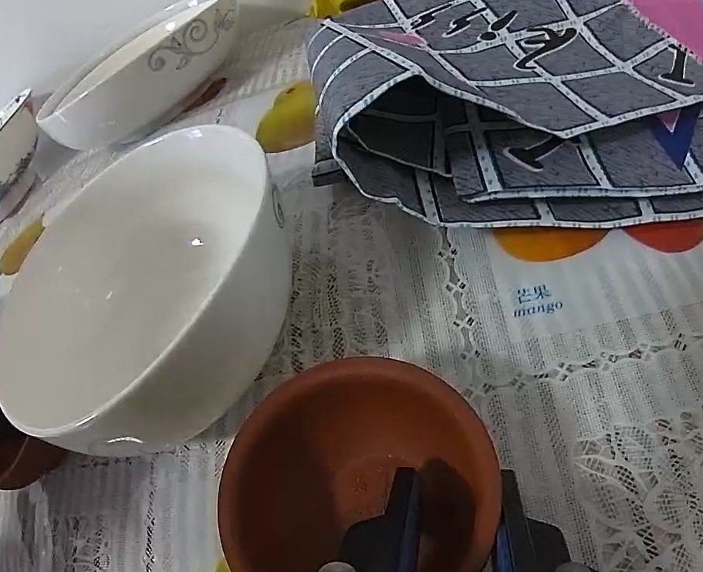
i need the depth for the spot at pixel 588,158
a) 0.15 m
b) 0.24 m
Answer: a
i need the depth for the spot at pixel 152,548
a) 0.14 m
b) 0.47 m
c) 0.25 m
d) 0.08 m
Answer: a
i need the depth for the spot at pixel 625,266
a) 0.05 m
b) 0.14 m
c) 0.03 m
d) 0.08 m
Answer: b
